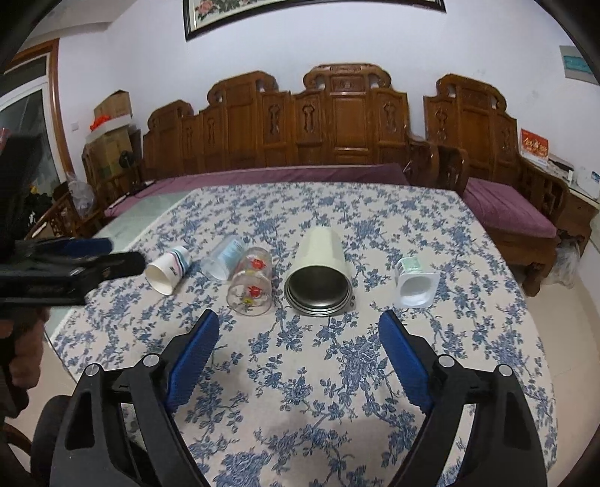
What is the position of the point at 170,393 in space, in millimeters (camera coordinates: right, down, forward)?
(-46, 50, 62)

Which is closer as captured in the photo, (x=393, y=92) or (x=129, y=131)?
(x=393, y=92)

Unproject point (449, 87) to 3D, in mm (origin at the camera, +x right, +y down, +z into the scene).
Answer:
(889, -976, 882)

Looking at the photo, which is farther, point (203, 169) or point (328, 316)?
point (203, 169)

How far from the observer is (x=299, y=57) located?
1.049 metres

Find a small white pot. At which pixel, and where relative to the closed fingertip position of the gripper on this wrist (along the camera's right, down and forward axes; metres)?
(414, 281), offset (0.160, 0.003, 0.162)

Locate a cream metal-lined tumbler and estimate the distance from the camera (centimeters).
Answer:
(320, 273), 33.0 centimeters

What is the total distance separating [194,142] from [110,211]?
2.682ft

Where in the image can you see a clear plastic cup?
[223, 258]

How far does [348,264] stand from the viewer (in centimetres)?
40.9

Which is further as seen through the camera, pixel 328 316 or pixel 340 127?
pixel 340 127

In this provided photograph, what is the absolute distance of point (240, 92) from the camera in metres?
1.232

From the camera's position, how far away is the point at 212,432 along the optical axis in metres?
0.191

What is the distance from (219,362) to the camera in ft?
0.895

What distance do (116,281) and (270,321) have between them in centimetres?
41.6

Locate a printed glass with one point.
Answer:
(251, 286)

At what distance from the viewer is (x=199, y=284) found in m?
0.405

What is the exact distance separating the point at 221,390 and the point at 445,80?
5.399 ft

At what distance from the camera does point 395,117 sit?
1080 millimetres

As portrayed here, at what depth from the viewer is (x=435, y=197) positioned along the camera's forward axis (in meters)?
0.603

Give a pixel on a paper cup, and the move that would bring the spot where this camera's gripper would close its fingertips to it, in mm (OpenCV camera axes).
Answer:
[167, 270], offset (-236, -4, 235)

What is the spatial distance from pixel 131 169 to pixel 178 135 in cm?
53.9
